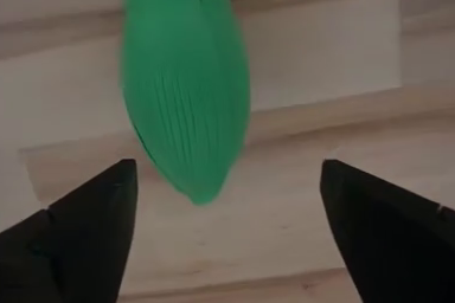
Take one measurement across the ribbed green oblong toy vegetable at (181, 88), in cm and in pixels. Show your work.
Physical size: about 4.1 cm
Endpoints: (125, 94), (248, 83)
Apparent size = sqrt((248 - 125)^2 + (94 - 83)^2) = 123 px
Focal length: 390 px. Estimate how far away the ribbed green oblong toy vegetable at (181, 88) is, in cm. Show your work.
Distance from the camera = focal length * physical size / apparent size = 390 * 4.1 / 123 = 13.0 cm
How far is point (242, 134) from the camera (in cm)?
13.4
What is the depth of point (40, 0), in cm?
15.8
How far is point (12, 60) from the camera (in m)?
0.17
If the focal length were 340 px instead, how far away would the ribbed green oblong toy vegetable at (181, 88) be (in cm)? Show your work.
Distance from the camera = focal length * physical size / apparent size = 340 * 4.1 / 123 = 11.3 cm
